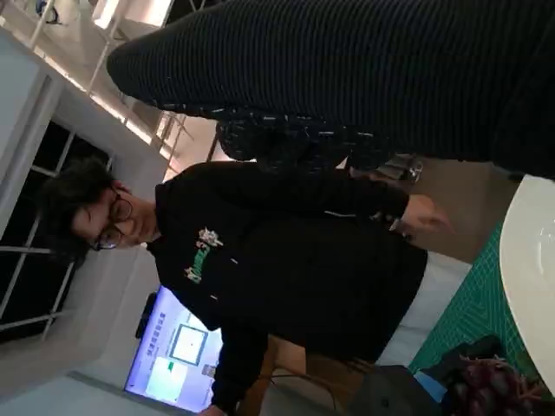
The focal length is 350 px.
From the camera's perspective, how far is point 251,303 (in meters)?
0.716

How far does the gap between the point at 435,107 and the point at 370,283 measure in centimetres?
65.5

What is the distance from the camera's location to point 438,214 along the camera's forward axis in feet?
2.526

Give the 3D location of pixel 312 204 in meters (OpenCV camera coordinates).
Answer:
(0.075, -0.006, 0.731)

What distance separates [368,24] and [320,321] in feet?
2.240

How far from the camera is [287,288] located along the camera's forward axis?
68.9 centimetres

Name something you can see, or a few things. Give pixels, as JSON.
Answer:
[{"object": "grapes", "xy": [487, 383]}]

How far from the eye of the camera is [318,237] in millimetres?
698

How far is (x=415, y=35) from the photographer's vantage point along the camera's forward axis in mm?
64

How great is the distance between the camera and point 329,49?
0.227 feet

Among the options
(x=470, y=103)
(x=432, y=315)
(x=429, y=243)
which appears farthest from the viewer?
(x=429, y=243)

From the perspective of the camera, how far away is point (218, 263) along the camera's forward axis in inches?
28.38

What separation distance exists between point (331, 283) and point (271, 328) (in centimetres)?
16.9

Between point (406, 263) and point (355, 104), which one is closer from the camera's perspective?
point (355, 104)

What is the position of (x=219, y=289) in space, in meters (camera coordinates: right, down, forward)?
(-0.120, 0.175, 0.735)

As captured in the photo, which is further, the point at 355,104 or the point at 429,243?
the point at 429,243

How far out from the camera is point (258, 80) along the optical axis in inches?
3.02
